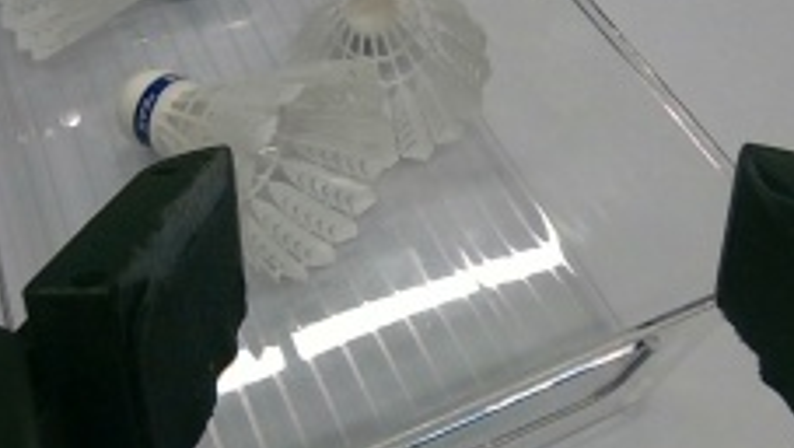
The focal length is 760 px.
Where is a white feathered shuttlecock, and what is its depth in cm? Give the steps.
Location: (313, 187)
Edge pixels: (256, 77), (264, 269)
Span in pixels = √((264 − 256)² + (269 − 77)²) = 192 px
True span ≈ 5.7 cm
Distance = focal length × true span / span in pixels = 760 × 5.7 / 192 = 22.6 cm
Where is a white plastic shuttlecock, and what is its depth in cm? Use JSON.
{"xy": [400, 26], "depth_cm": 25.2}
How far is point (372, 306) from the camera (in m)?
0.231
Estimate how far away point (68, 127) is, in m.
0.251
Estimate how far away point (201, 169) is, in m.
0.097
